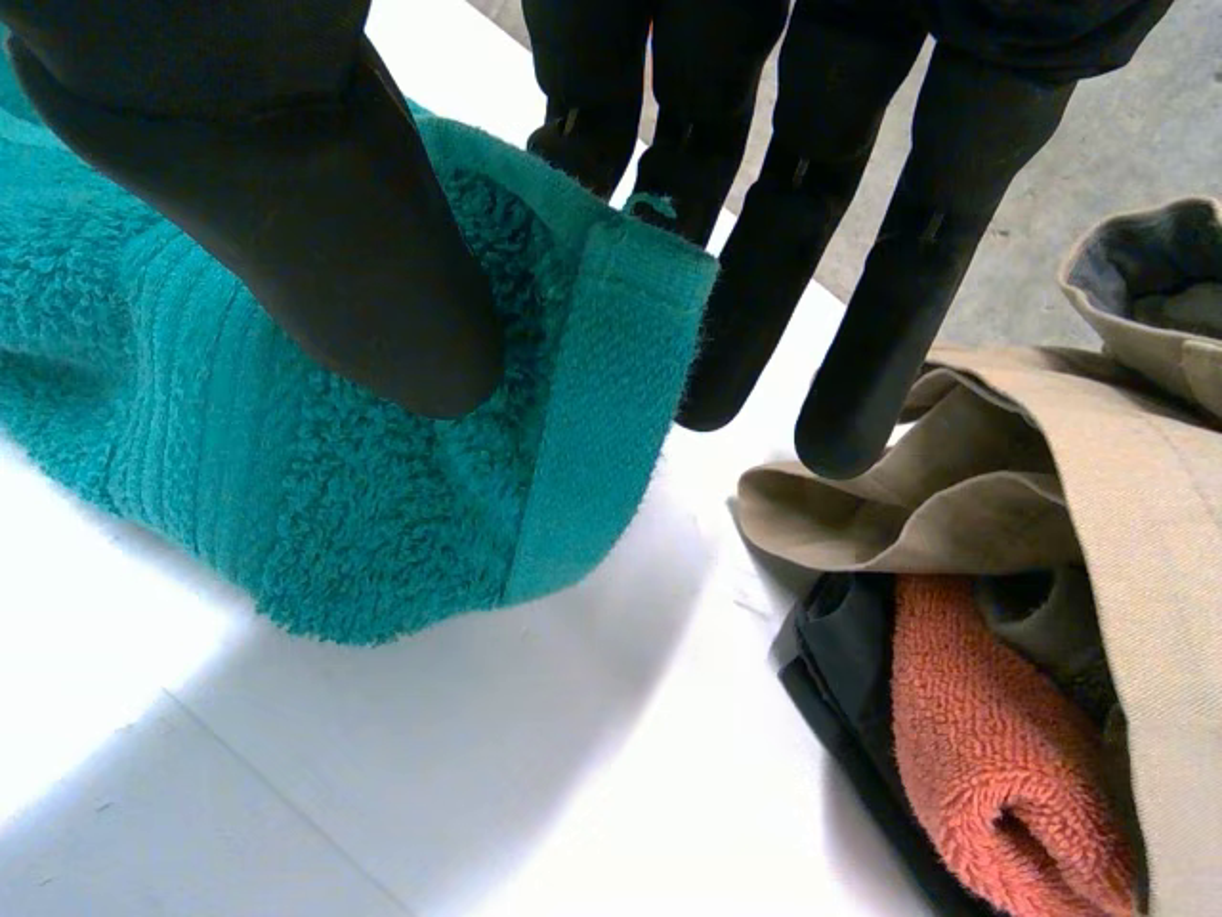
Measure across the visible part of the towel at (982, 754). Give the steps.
Real span ≈ 4.7 cm
Edge pixels: (901, 776), (1091, 726)
Span in the image = √((1091 − 901)² + (776 − 726)²) = 196 px
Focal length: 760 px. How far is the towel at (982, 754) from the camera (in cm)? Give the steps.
Distance = focal length × real span ÷ span in the image = 760 × 4.7 ÷ 196 = 18.2 cm
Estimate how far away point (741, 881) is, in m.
0.200
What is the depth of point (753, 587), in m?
0.281
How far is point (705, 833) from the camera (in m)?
0.204
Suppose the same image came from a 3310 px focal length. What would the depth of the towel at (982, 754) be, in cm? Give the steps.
Distance = focal length × real span ÷ span in the image = 3310 × 4.7 ÷ 196 = 79.4 cm
